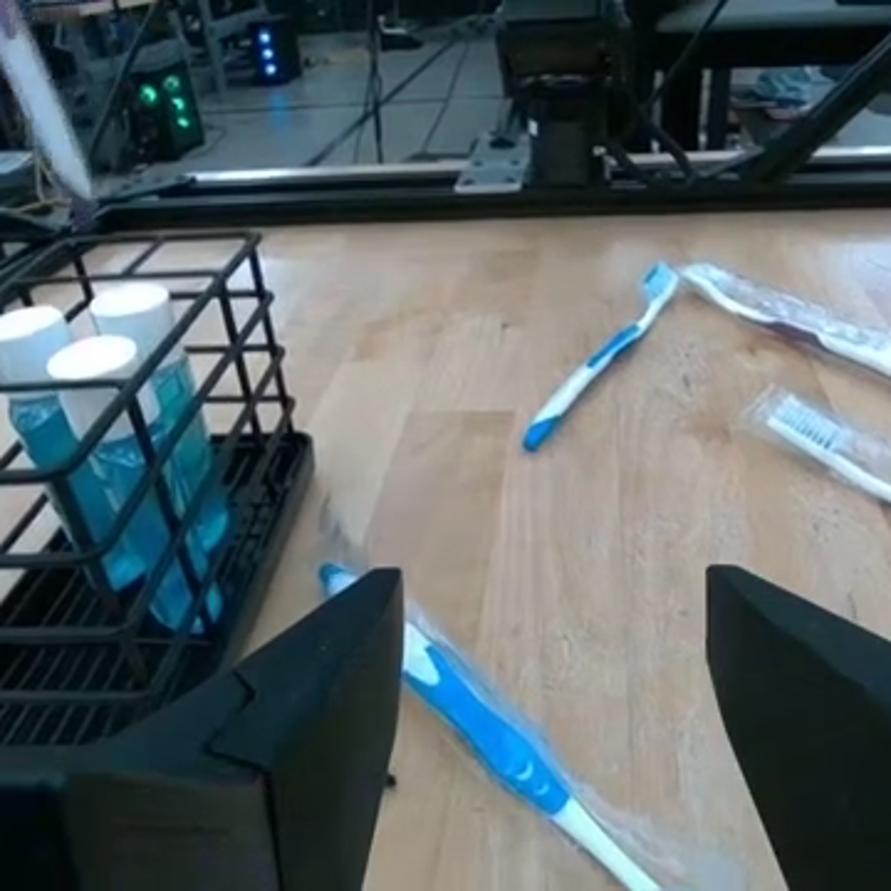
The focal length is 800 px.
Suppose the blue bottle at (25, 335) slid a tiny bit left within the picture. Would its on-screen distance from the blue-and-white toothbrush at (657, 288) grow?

Yes

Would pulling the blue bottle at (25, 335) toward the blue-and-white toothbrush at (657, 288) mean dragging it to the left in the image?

No

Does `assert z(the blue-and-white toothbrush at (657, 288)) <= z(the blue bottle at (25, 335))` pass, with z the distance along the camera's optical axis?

No

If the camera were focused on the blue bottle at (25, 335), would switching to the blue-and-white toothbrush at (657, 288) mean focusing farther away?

Yes

